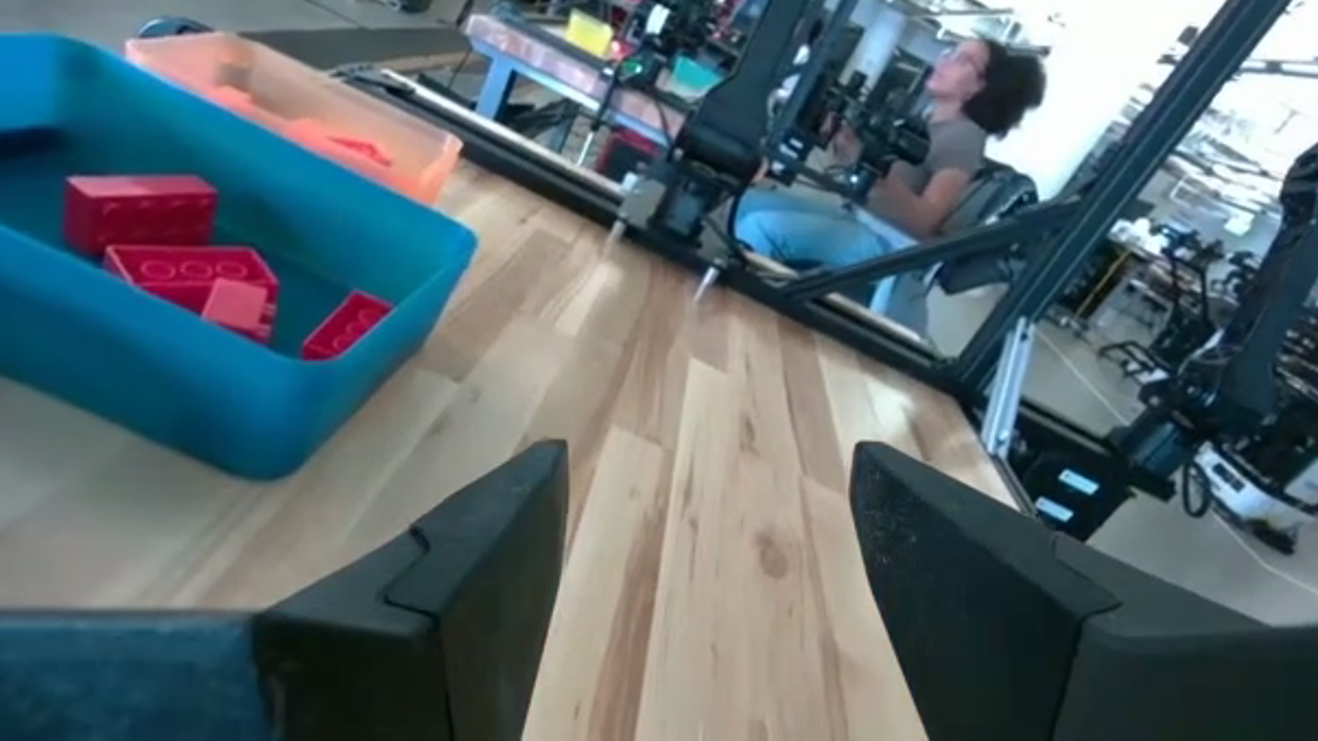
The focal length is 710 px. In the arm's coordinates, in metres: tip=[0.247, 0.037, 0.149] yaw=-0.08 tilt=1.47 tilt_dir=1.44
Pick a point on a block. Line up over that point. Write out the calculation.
Block: pixel (125, 208)
Where the gripper would land: below the image
Offset right in the image ≈ -0.239 m
Offset up in the image ≈ 0.254 m
Image right, in the arm's axes = (cos(yaw), sin(yaw)) = (cos(-0.08), sin(-0.08)) = (0.997, -0.080)
Image up, in the arm's axes = (-sin(yaw), cos(yaw)) = (0.080, 0.997)
Move = offset right × image right + offset up × image up = -0.239 × (0.997, -0.080) + 0.254 × (0.080, 0.997) = (-0.218, 0.272) m
New position = tip + move = (0.247, 0.037) + (-0.218, 0.272) = (0.029, 0.309) m
Distance to move = √((-0.218)² + 0.272²) = 0.349 m
Already lined up (within 0.02 m)? 0.349 ≥ 0.02, so no
